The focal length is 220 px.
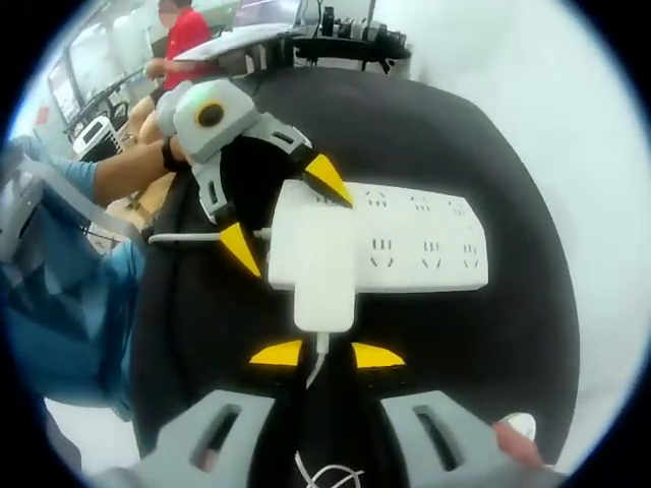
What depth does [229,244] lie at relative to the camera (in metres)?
0.155

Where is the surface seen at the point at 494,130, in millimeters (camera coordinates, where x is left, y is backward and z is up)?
(-438, -373, 302)

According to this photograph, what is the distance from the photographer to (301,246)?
10.8cm

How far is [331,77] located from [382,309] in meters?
0.487

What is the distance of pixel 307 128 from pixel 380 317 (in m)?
0.260

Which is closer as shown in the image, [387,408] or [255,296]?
[387,408]

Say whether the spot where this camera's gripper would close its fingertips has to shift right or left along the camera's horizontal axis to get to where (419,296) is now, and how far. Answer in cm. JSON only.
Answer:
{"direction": "right", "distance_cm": 7.2}

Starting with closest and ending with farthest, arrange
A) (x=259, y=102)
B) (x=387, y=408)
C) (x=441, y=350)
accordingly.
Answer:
(x=387, y=408), (x=441, y=350), (x=259, y=102)

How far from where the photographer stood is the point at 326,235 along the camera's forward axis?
0.355ft

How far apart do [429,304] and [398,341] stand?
4.5cm

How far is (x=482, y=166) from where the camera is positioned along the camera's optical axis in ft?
0.918

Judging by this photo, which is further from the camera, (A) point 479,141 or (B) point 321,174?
(A) point 479,141

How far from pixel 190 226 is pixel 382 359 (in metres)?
0.213

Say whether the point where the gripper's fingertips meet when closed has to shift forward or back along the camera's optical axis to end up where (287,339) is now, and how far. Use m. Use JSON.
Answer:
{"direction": "forward", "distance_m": 0.030}

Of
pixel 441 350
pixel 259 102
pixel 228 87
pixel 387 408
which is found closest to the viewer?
pixel 387 408

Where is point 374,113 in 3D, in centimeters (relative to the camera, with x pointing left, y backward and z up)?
(-8.0, -30.9, 22.5)

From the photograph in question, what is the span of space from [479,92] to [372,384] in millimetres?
795

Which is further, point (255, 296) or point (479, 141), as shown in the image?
point (479, 141)

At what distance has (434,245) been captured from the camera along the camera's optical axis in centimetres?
16.6

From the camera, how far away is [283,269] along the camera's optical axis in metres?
0.154

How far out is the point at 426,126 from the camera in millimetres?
310

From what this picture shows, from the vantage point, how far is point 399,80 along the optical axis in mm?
419

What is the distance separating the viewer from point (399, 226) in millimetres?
171

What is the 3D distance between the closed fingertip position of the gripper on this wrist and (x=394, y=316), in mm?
62

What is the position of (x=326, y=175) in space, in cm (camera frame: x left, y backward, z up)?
(0.1, -16.0, 5.4)

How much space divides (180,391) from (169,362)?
0.096 ft

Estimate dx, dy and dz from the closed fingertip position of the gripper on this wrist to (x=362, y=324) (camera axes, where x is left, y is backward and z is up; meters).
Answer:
(-0.017, -0.038, -0.009)
